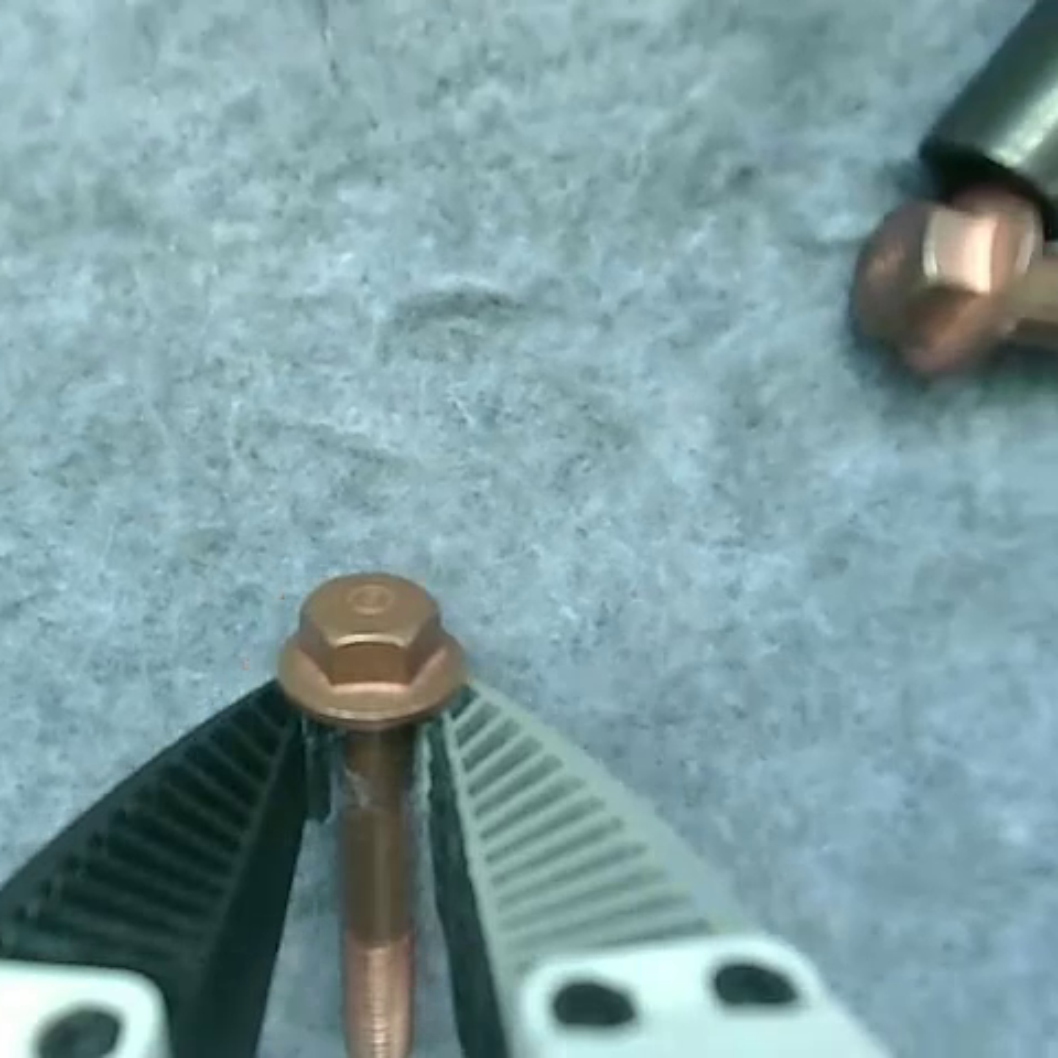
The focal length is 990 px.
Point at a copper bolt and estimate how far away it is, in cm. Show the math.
Pixel: (955, 281)
Endpoints: (964, 195), (980, 358)
Apparent size = sqrt((980 - 964)^2 + (358 - 195)^2) = 164 px
Physical size: about 1.6 cm
Depth = focal length * physical size / apparent size = 990 * 1.6 / 164 = 9.7 cm
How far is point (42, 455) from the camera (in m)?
0.12
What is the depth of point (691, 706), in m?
0.13
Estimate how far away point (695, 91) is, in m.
0.11
